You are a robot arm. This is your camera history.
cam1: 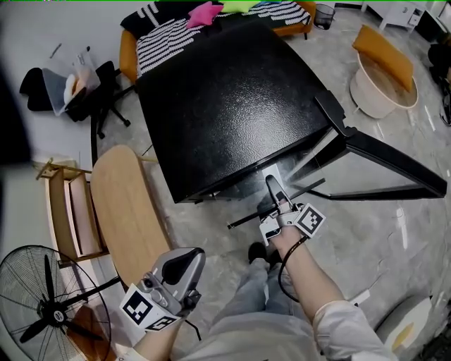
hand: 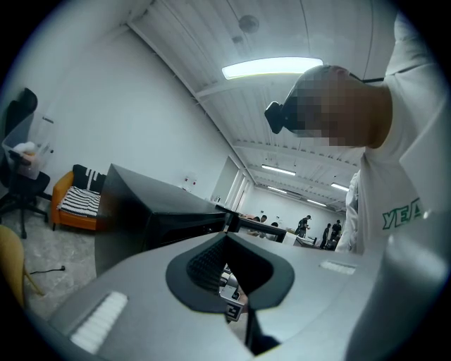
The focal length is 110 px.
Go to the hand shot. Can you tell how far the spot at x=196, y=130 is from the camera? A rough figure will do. 89 in
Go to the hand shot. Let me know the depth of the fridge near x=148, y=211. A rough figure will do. 5 in
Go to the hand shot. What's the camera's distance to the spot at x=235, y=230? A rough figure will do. 16 in
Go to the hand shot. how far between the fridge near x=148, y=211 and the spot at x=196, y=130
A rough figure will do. 99 in
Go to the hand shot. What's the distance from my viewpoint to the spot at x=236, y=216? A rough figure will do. 17 in
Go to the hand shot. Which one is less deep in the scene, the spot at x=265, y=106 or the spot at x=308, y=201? the spot at x=265, y=106
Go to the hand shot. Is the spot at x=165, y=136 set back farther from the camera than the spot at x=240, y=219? yes
